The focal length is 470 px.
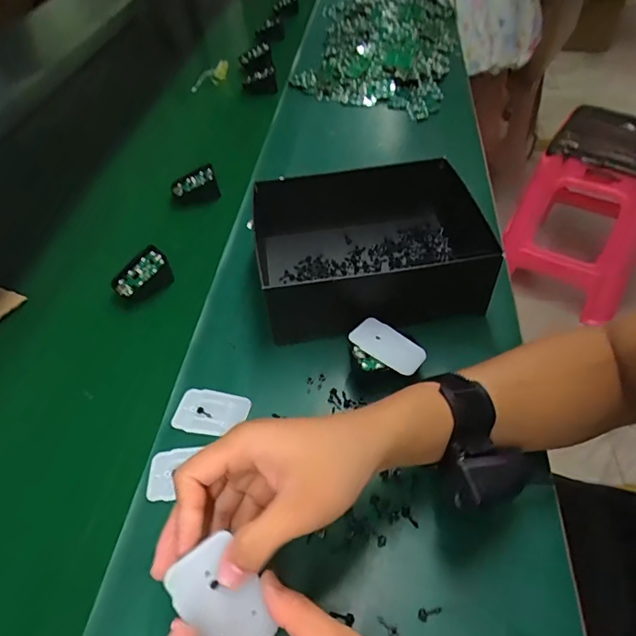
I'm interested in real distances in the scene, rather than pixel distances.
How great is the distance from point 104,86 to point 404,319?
129.9cm

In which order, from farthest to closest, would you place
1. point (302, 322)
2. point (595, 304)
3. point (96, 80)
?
point (595, 304), point (96, 80), point (302, 322)

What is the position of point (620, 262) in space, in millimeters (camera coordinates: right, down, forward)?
(847, -155, 1318)

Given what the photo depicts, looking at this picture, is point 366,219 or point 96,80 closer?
point 366,219

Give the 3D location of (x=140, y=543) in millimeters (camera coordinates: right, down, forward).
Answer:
(-142, 180, 374)

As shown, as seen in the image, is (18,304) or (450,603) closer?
(450,603)

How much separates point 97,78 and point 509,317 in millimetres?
1367

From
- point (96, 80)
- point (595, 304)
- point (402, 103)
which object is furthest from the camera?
point (595, 304)

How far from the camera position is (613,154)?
123.3 cm

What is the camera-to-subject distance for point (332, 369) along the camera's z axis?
0.469 m

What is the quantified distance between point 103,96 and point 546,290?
1.506 meters

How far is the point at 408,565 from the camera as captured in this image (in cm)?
35.1

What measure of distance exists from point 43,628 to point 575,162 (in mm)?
1470

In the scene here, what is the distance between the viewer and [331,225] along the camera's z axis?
0.608 metres

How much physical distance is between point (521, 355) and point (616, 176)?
3.510ft

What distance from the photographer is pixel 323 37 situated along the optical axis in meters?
1.143

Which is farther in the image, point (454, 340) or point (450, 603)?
point (454, 340)

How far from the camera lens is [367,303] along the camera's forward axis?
18.34 inches

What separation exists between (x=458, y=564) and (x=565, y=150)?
47.97 inches

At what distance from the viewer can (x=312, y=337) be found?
490mm

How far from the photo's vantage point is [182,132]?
4.696 feet

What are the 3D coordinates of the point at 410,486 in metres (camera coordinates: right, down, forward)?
(0.075, 0.138, 0.384)

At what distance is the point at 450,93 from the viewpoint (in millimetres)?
898
